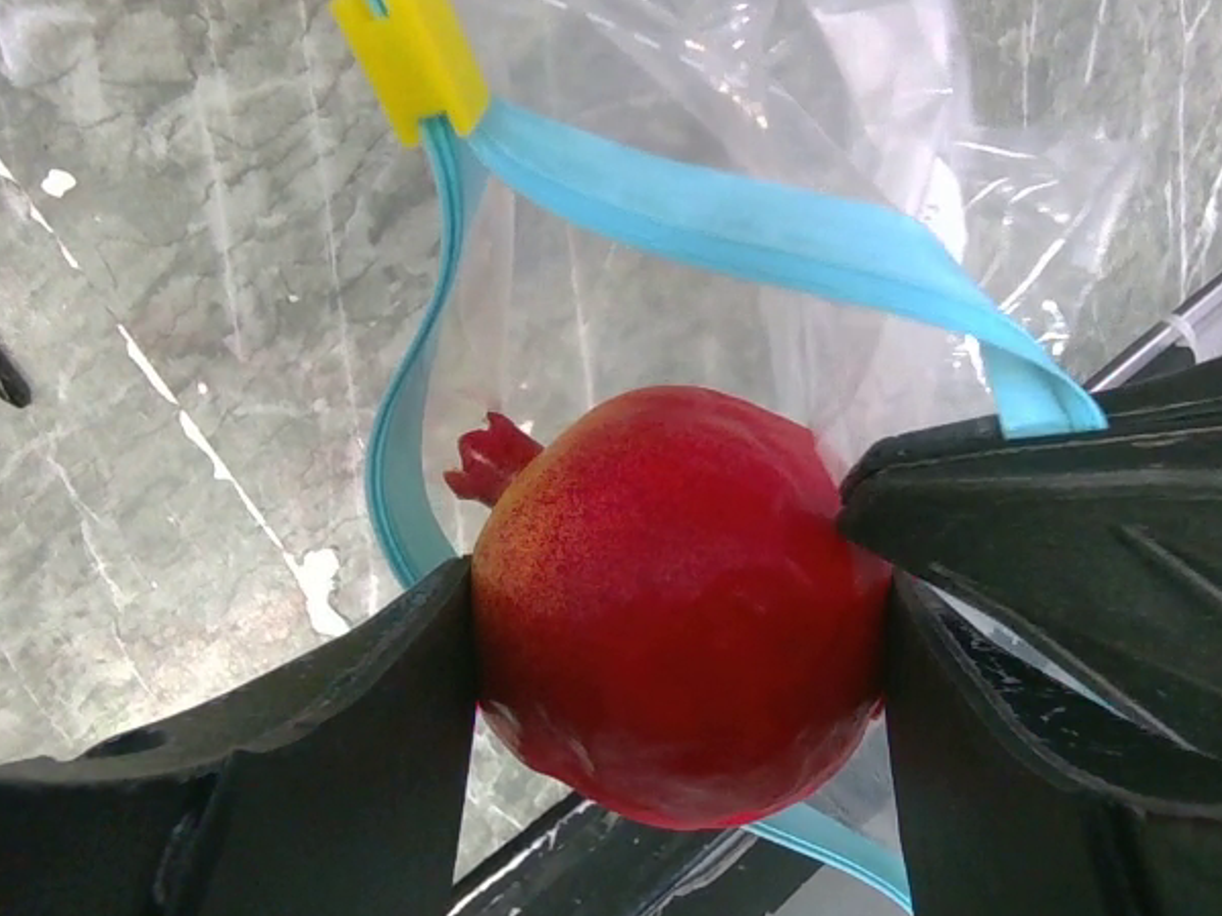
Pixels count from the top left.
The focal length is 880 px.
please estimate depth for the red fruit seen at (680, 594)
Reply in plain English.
The photo places the red fruit seen at (680, 594) at a depth of 119 millimetres.
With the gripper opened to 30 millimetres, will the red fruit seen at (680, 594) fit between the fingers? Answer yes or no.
no
